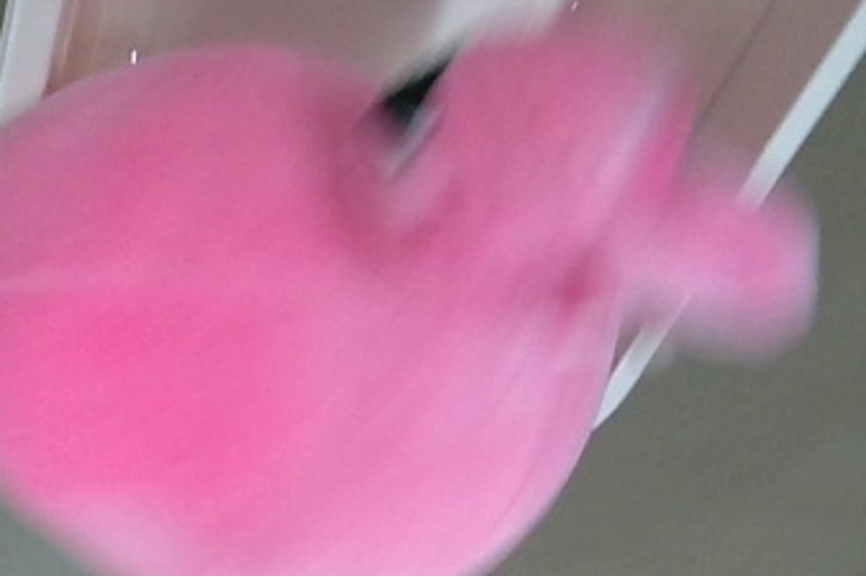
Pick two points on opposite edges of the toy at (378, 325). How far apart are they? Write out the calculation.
Actual size ≈ 13.9 cm
Edges: (172, 57), (531, 524)
Size in the image = √((531 − 172)² + (524 − 57)²) = 589 px
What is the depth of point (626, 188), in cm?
21.7
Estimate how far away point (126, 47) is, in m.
0.38
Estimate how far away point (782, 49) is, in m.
0.31
